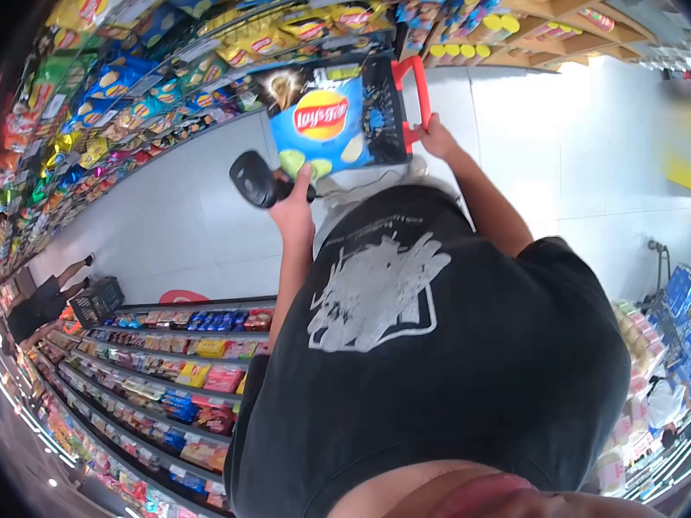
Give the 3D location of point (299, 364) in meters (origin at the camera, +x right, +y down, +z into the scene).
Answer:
(-0.046, 0.104, 0.245)

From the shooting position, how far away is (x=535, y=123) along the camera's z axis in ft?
3.489

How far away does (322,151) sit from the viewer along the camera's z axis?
37.8 cm

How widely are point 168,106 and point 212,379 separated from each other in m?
1.313

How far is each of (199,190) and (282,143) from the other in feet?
4.923

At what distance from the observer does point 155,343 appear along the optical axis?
1587 mm

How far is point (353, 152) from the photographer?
0.409 meters

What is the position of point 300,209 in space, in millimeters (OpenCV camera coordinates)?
(-71, -78, 409)

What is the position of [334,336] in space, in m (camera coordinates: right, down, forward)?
(-0.011, 0.075, 0.251)

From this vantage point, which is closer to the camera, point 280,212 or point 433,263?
point 433,263

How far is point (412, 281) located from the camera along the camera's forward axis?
258mm

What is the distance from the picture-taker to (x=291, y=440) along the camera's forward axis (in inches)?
7.44

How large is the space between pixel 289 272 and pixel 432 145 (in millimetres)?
378

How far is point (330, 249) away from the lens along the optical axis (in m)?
0.415

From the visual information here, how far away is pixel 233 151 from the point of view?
54.69 inches

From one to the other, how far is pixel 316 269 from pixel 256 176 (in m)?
0.163

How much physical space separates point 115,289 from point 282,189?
2.572 metres

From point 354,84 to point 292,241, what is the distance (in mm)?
263

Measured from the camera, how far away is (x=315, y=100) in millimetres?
311
